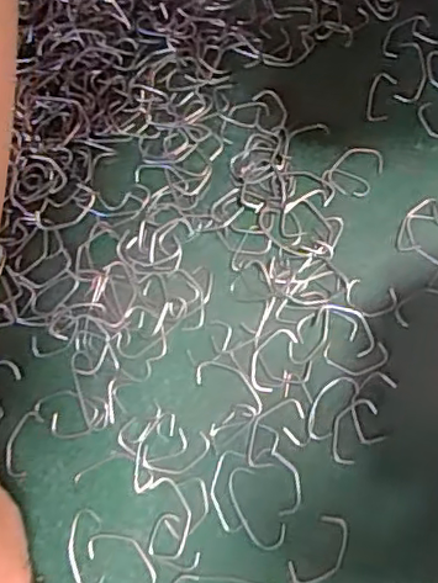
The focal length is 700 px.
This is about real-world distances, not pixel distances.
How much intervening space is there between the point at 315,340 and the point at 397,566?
0.114 m

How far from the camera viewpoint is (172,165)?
1.319 ft

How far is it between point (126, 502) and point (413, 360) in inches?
6.31

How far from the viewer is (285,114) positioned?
0.397m

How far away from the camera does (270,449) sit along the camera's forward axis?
1.177 feet

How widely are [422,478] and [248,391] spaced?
0.317 feet

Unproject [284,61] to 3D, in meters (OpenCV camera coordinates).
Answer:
(0.039, -0.138, 0.406)

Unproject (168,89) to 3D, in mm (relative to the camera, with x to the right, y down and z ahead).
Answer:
(-30, -120, 413)

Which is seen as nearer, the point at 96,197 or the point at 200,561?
the point at 200,561

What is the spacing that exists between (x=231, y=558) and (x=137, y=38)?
295 millimetres

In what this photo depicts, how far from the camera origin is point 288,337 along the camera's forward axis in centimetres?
36.9

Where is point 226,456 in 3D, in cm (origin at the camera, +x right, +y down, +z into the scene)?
(0.5, 8.2, 36.2)

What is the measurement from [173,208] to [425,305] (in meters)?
0.148

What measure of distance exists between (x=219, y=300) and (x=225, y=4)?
185 millimetres

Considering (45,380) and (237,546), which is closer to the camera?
(237,546)

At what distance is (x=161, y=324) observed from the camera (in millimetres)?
382

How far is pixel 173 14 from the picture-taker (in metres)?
0.421

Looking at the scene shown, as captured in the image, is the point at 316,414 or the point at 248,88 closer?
the point at 316,414

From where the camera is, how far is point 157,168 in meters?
0.404

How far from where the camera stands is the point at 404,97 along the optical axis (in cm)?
39.0

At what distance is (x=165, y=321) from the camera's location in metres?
0.382
